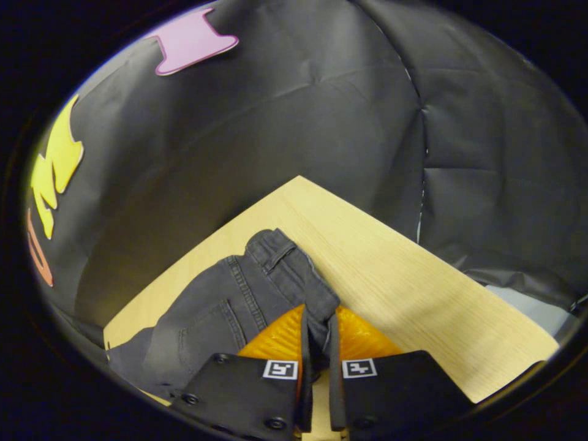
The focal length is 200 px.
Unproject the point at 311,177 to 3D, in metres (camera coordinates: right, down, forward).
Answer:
(0.038, -0.109, 0.435)

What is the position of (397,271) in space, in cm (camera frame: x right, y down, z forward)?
(9.5, 5.4, 16.1)

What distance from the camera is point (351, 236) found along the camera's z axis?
223 millimetres

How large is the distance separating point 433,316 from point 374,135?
1.354 ft

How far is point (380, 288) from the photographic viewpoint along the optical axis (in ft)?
0.516

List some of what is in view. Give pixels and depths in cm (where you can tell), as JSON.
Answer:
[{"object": "table", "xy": [414, 275], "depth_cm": 14.7}, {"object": "jeans", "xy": [218, 312]}]

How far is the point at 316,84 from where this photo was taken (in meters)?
0.319

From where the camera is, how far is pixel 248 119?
0.329 metres

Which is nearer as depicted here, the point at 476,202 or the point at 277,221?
the point at 277,221

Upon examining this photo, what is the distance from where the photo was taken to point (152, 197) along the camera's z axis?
32.0 centimetres

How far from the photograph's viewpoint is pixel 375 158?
1.326ft

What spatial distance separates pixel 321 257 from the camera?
221mm

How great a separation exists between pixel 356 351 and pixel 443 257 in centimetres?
88.8

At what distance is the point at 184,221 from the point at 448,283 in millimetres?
456

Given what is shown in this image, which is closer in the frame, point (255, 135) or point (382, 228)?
point (382, 228)

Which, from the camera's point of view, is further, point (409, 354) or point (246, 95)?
point (246, 95)

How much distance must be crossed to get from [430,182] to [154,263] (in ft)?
2.780

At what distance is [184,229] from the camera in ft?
1.290
